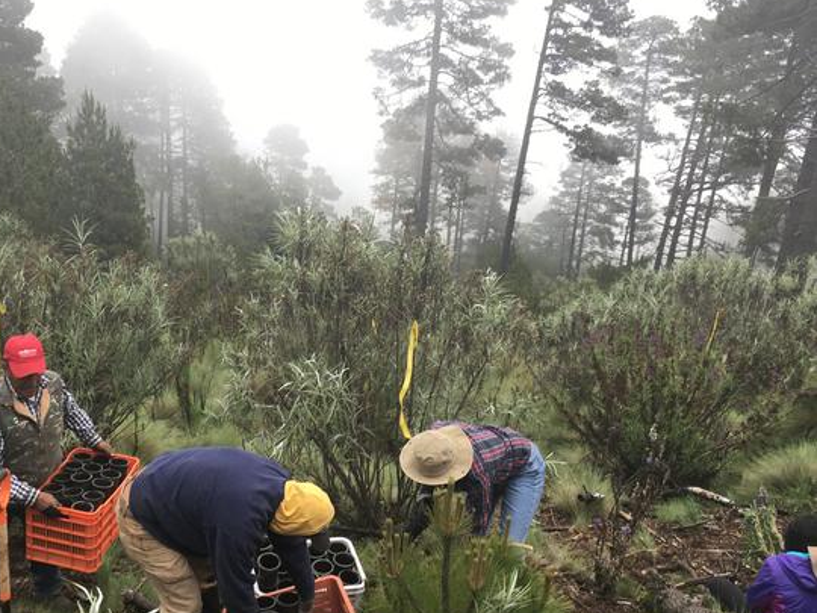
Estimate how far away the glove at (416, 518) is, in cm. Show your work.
Opposite edges: (424, 501), (413, 540)
Real size ~ 22.2 cm
Size in the image = sqrt((424 - 413)**2 + (540 - 501)**2) = 41 px
Focal length ~ 890 px
Depth = focal length * real size / size in the image = 890 * 22.2 / 41 = 481.9 cm
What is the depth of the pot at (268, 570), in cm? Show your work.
Opposite edges: (268, 546), (269, 592)
Real size ~ 21.3 cm
Size in the image = sqrt((269 - 268)**2 + (592 - 546)**2) = 46 px
Depth = focal length * real size / size in the image = 890 * 21.3 / 46 = 412.1 cm
